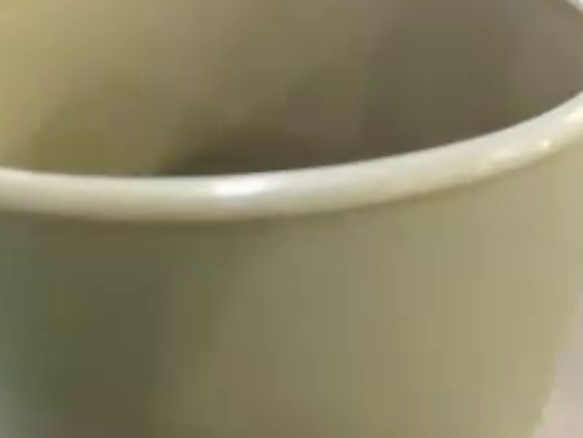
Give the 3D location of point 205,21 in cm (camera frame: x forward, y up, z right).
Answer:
(12.0, 3.0, -1.3)

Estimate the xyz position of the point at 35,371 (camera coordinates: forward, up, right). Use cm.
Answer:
(6.6, -1.3, -2.1)

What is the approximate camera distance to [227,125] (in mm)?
126

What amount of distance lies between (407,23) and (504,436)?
0.06 meters

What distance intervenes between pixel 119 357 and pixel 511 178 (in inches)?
1.28

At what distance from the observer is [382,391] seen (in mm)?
65

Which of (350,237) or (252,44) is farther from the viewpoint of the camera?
(252,44)

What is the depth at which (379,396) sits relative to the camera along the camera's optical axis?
0.07 meters

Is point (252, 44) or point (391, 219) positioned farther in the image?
point (252, 44)

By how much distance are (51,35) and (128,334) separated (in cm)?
6.3

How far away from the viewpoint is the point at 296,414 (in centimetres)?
6.5

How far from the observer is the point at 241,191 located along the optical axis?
0.05 meters

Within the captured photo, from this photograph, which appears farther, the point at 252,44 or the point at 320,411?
the point at 252,44

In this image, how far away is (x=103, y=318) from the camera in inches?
2.34

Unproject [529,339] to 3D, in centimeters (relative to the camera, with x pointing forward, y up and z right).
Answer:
(7.3, -1.1, 2.2)

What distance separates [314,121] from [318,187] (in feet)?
0.24

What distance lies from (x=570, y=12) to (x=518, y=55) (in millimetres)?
13

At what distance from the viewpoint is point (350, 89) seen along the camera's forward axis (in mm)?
122

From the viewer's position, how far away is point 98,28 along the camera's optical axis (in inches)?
4.46

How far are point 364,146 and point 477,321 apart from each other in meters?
0.06

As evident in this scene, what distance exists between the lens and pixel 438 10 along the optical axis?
0.11m
